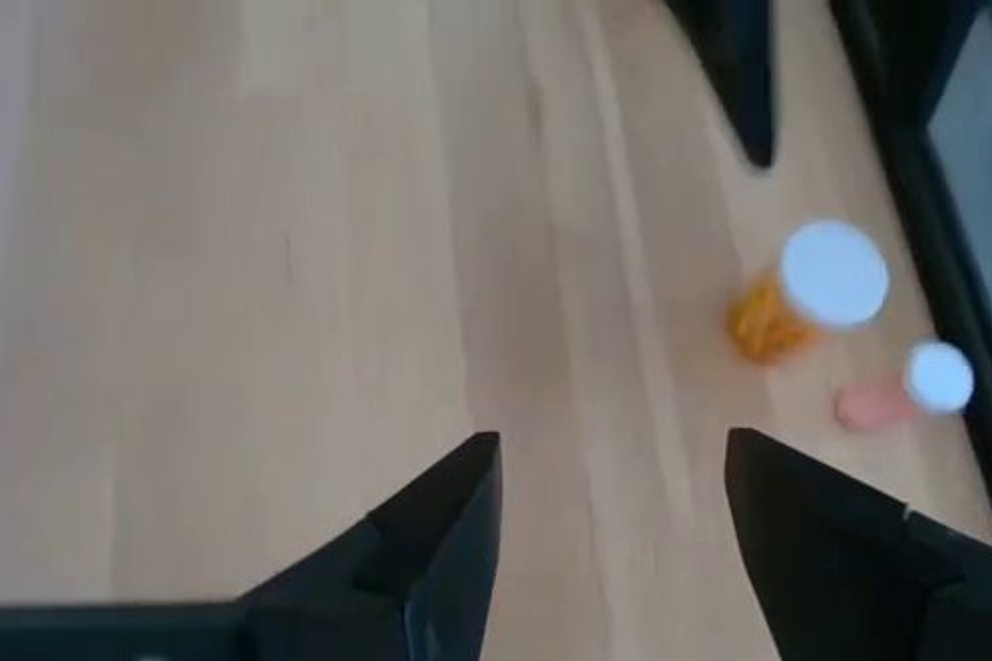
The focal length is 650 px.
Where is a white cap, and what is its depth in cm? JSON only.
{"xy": [831, 259], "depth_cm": 25.7}
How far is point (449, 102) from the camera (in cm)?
33.3
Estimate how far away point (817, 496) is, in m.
0.080
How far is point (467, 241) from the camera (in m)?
0.310
